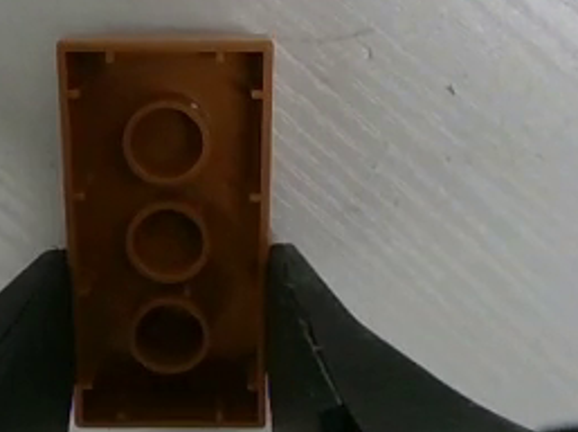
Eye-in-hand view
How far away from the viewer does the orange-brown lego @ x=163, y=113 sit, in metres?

0.135m

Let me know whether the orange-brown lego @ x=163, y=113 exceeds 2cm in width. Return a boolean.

true

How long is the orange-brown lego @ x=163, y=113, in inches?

2.4in

